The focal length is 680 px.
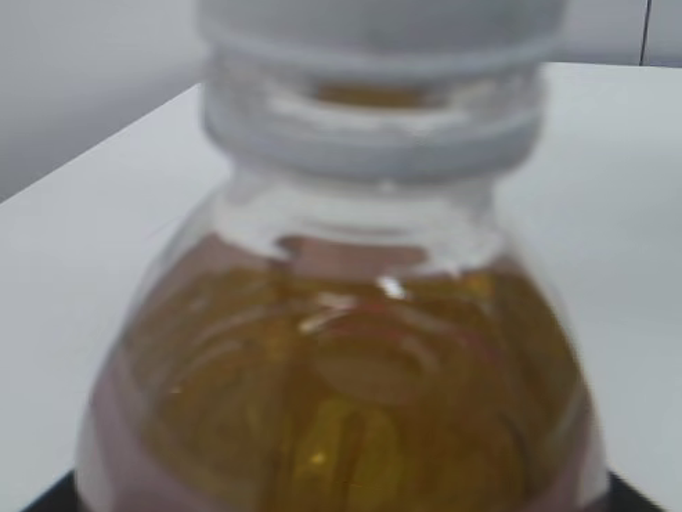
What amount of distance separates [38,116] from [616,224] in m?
0.464

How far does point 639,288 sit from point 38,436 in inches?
11.04

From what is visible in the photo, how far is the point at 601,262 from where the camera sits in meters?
0.354

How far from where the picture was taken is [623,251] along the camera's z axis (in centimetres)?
36.0

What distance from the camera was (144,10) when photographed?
64.1 cm

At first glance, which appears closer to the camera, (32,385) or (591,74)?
(32,385)

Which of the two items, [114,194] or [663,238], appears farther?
[114,194]

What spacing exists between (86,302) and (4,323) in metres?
0.042

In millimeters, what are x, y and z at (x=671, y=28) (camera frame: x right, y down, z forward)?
(262, -181, 556)

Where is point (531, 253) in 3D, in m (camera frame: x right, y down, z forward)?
(0.101, -0.001, 0.366)

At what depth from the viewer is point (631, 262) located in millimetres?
351

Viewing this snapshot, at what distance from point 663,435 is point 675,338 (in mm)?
58

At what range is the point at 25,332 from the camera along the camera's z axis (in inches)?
13.66

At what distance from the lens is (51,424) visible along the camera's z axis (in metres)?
0.287

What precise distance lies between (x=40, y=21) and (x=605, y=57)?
473mm

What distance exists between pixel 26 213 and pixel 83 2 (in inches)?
8.80

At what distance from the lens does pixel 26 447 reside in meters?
0.277

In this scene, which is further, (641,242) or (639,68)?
(639,68)

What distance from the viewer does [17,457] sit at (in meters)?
0.273

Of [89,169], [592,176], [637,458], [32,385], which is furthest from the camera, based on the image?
[89,169]

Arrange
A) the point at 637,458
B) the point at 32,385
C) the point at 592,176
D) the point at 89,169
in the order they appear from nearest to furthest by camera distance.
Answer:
the point at 637,458 → the point at 32,385 → the point at 592,176 → the point at 89,169

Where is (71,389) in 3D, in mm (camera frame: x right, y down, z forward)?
(-122, 60, 305)

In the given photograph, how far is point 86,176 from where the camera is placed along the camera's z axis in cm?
51.1
